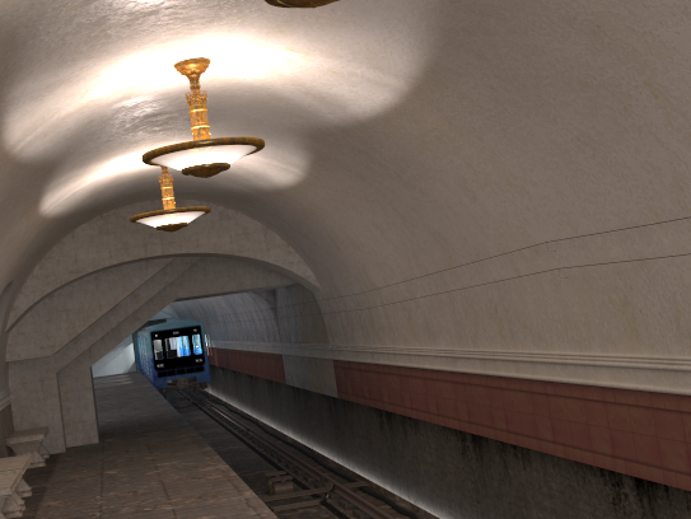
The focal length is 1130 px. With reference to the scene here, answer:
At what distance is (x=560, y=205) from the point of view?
8.80 metres

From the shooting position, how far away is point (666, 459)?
8.32 meters

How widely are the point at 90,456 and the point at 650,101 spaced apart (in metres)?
13.6

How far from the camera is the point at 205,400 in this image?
1579 inches

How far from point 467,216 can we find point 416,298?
293 cm

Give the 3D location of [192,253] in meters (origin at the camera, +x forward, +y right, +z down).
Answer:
(18.73, -2.55, -0.10)

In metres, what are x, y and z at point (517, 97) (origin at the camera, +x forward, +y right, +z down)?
(7.99, 1.20, -1.14)

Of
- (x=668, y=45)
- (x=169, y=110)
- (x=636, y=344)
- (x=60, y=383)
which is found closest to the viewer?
(x=668, y=45)

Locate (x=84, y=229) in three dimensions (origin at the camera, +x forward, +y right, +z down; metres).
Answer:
(18.19, -4.26, -0.49)

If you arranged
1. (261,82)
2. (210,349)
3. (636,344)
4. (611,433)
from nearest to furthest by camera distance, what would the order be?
(636,344) < (611,433) < (261,82) < (210,349)

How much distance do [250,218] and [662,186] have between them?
12026 millimetres

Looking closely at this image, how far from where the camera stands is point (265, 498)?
58.2ft

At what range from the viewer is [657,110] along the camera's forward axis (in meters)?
6.76

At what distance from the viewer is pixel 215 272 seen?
2105 centimetres

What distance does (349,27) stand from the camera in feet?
26.5

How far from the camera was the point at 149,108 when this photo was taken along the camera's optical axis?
420 inches

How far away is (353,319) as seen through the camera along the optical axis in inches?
692

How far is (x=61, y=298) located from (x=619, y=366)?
12251 mm

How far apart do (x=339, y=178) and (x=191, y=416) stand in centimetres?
2606

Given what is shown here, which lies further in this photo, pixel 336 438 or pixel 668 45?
pixel 336 438

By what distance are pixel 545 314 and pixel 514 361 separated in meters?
1.09

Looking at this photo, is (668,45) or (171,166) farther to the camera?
(171,166)

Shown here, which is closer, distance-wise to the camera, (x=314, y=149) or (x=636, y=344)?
(x=636, y=344)
